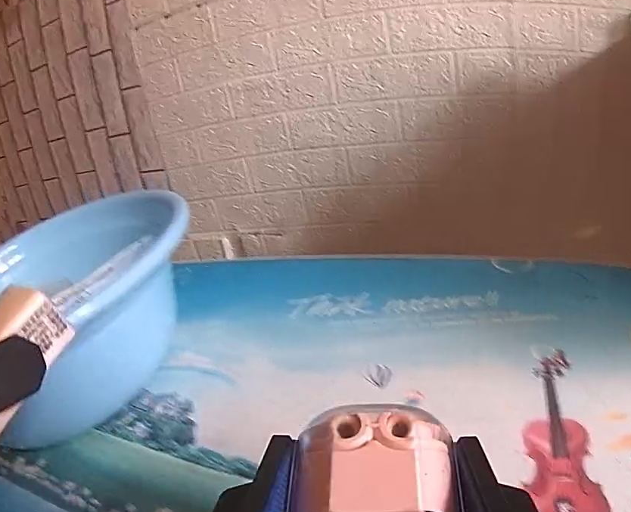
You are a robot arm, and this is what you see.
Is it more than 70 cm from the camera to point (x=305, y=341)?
no
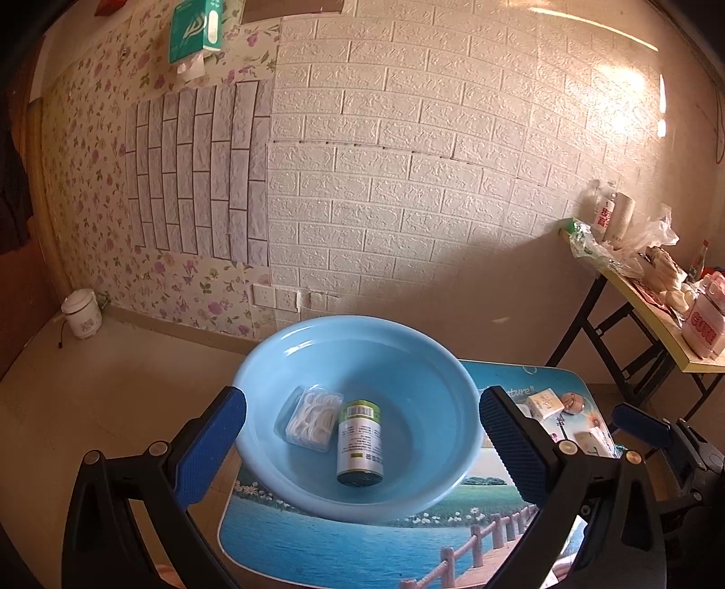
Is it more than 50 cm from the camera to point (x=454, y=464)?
no
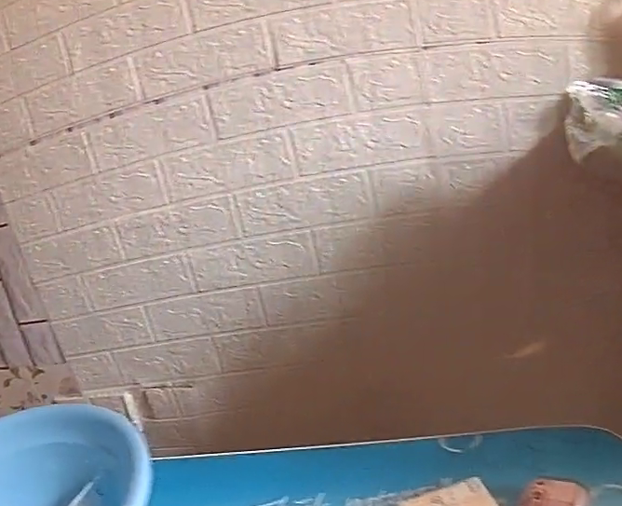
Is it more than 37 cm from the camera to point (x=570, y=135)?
yes
